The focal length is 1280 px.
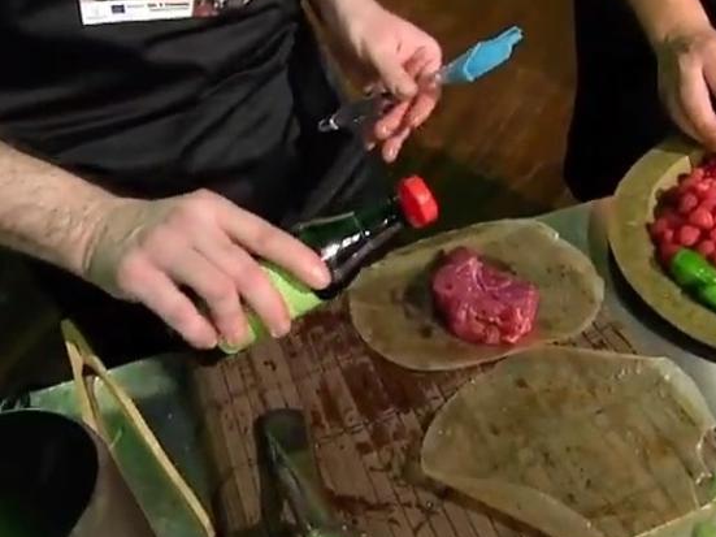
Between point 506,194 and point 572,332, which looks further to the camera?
point 506,194

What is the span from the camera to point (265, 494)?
0.86 meters

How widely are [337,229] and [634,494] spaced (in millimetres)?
321

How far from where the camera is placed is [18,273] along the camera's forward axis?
8.12 feet

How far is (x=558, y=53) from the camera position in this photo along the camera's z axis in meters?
2.87

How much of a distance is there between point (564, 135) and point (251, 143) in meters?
1.48

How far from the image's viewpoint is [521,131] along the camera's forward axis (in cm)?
268

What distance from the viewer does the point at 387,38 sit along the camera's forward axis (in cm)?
123

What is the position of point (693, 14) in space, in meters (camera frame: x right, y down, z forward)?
(0.32, -0.24, 1.23)

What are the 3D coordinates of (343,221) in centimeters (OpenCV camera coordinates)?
(-1, -4, 102)

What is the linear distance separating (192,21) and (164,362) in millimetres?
330

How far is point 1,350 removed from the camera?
2.34 metres

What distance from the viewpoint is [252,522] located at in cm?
85

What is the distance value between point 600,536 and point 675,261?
10.9 inches

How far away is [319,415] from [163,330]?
0.34m

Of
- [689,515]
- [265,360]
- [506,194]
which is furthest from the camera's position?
[506,194]

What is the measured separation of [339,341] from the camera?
0.99 meters

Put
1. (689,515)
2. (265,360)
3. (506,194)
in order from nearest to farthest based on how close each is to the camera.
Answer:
(689,515), (265,360), (506,194)

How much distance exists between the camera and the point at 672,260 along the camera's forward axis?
101 cm

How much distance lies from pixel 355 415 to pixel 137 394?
18cm

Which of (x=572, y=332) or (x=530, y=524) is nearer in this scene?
(x=530, y=524)

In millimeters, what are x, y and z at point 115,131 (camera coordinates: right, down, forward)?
(-225, -126, 1193)

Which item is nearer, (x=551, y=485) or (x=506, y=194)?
(x=551, y=485)
